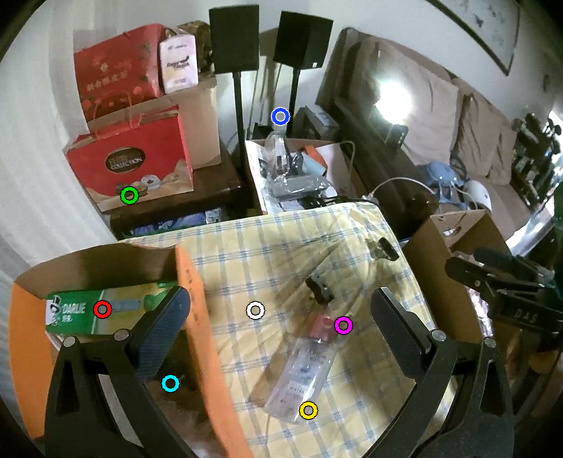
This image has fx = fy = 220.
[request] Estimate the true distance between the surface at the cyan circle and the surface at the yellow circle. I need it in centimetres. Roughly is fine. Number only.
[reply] 14
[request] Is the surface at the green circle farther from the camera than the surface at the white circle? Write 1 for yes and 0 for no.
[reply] 1
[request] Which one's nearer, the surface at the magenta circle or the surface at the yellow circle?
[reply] surface at the yellow circle
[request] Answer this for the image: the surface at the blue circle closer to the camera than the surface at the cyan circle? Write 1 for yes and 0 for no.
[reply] 0
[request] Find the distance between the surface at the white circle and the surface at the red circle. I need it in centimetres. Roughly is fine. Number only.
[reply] 18
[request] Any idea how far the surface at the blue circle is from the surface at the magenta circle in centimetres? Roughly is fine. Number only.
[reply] 99
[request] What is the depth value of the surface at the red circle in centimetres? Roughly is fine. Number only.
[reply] 17
